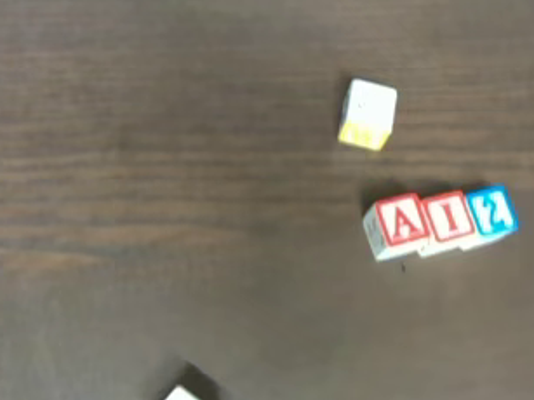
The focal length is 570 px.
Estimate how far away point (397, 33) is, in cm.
41.4
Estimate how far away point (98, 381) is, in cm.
31.4
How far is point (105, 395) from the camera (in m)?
0.313
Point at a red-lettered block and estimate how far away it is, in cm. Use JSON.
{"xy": [397, 228], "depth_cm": 34.3}
